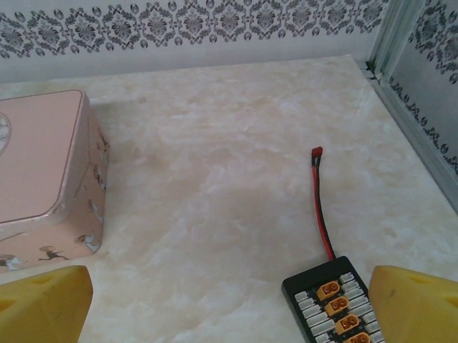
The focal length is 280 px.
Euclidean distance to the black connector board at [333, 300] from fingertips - 18.4 cm.
